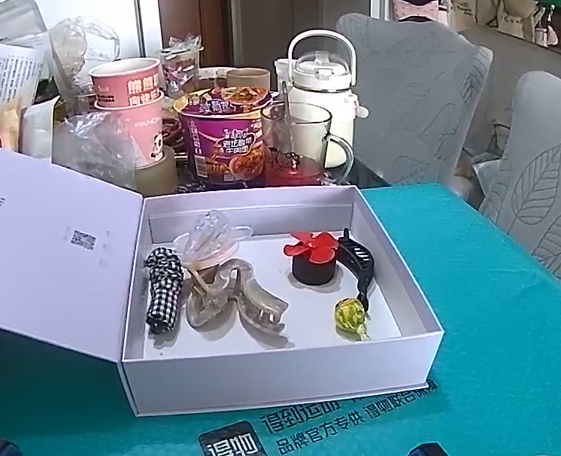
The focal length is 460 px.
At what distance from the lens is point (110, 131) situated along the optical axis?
0.453m

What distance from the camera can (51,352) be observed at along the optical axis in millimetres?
340

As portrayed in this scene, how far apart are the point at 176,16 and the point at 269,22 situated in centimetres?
90.0

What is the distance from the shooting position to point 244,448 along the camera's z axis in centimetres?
27.9

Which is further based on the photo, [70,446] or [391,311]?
[391,311]

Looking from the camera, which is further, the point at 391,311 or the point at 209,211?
the point at 209,211

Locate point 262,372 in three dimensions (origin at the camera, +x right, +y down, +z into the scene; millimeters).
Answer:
(-11, 93, 290)

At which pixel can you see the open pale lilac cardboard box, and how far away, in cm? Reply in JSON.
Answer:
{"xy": [280, 372], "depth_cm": 29.3}

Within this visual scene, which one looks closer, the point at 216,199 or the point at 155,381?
the point at 155,381

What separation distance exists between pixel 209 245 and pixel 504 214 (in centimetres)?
45.9

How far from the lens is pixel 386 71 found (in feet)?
3.081

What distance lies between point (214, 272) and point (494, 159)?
5.879ft

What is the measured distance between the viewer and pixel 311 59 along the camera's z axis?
24.39 inches

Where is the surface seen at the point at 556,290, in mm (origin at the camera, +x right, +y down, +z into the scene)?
(300, 52, 431)

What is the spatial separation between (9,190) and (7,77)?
261 millimetres

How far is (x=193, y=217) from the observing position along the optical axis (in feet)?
1.530

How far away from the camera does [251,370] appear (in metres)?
0.288

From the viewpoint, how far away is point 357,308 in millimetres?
365
